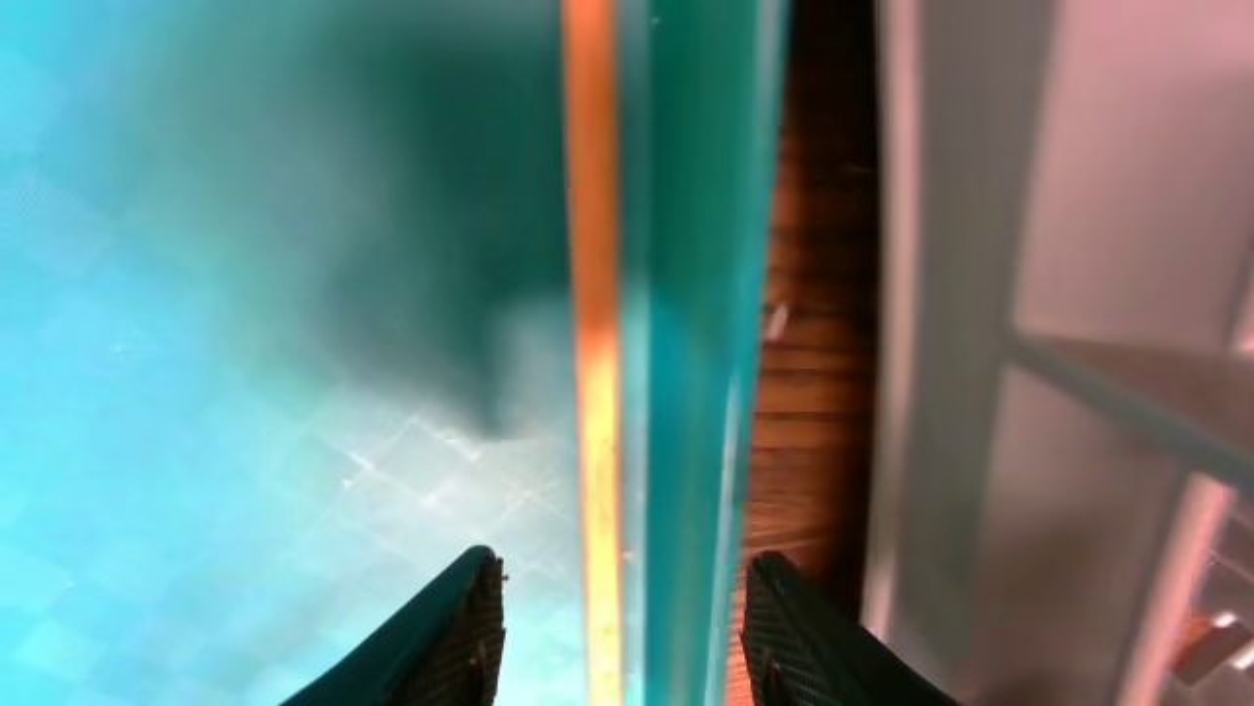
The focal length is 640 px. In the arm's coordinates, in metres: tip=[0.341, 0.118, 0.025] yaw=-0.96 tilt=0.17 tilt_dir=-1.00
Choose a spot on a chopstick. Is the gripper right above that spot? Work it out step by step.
Chopstick: at (594, 353)
Going straight down, the gripper lands at: (596, 473)
Error right in the image ≈ 0.000 m
Error up in the image ≈ 0.024 m
Image right, in the arm's axes = (cos(yaw), sin(yaw)) = (cos(-0.96), sin(-0.96)) = (0.574, -0.819)
Image up, in the arm's axes = (-sin(yaw), cos(yaw)) = (0.819, 0.574)
Move = error right × image right + error up × image up = 0.000 × (0.574, -0.819) + 0.024 × (0.819, 0.574) = (0.020, 0.014) m
Target = tip + move = (0.341, 0.118) + (0.020, 0.014) = (0.361, 0.132) m
Length of the move = √(0.020² + 0.014²) = 0.024 m
Lined up (within 0.02 m)? 0.024 ≥ 0.02, so no
